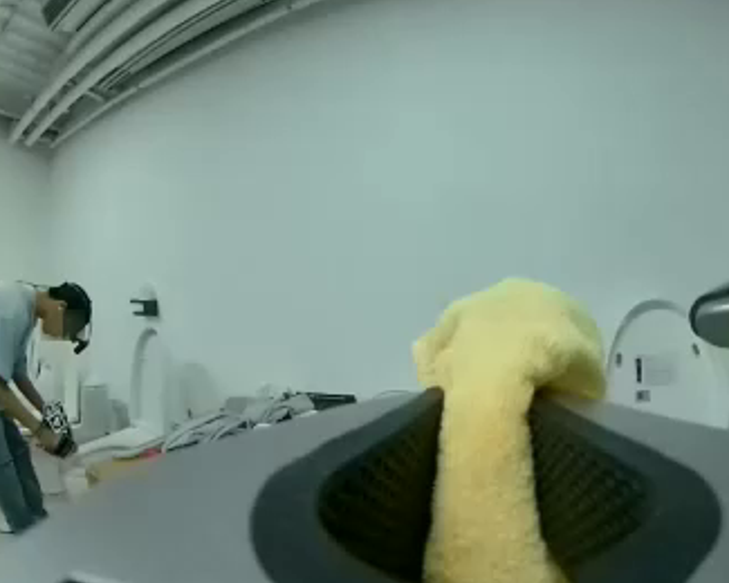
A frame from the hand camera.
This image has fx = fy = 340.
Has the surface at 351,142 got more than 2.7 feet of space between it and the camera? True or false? True
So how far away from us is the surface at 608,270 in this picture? About 3.0 feet from the camera.
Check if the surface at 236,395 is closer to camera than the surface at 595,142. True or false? False
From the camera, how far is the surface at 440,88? 3.7 feet from the camera.
